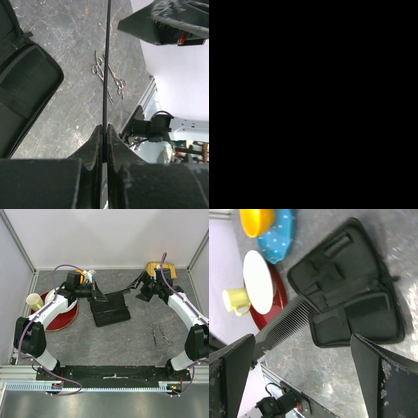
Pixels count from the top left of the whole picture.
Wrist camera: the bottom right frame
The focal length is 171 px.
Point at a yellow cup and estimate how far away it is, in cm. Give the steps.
Position in the image: (236, 300)
Edges: (232, 289), (242, 315)
Size in the image = √((242 − 232)² + (315 − 289)²) = 28 px
True size ≈ 10.7 cm
Distance = focal length × true size ÷ size in the image = 171 × 10.7 ÷ 28 = 65.3 cm
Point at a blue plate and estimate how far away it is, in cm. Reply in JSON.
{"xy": [281, 235], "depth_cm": 44.6}
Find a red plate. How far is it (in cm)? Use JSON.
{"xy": [280, 294], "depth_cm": 50.3}
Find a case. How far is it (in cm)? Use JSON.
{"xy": [353, 287], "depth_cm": 31.2}
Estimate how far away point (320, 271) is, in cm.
34.7
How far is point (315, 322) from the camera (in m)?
0.426
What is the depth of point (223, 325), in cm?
78.4
